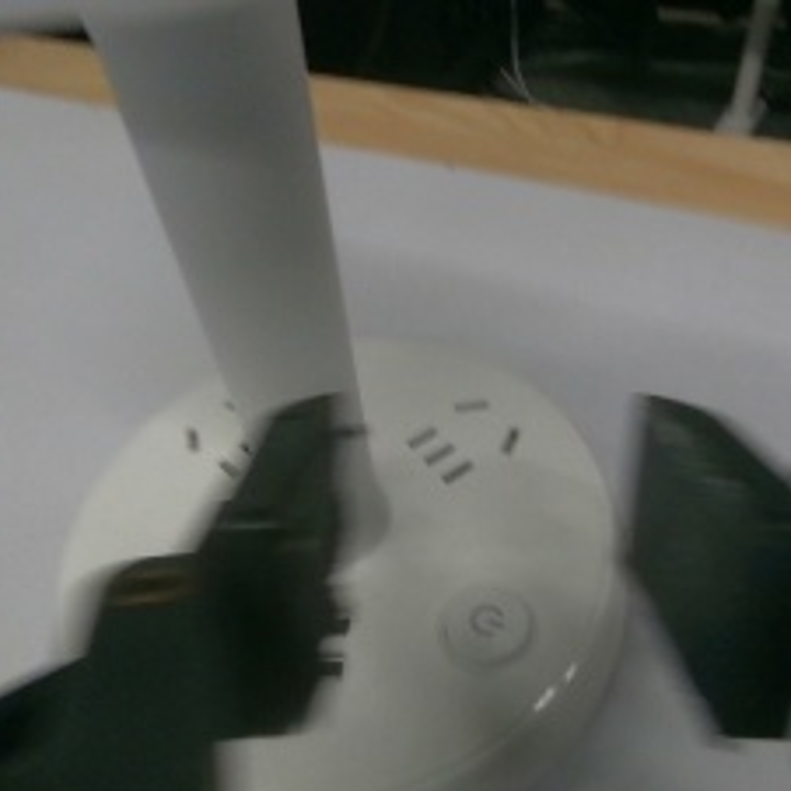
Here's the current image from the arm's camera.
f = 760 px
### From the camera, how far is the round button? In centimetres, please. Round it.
about 14 centimeters

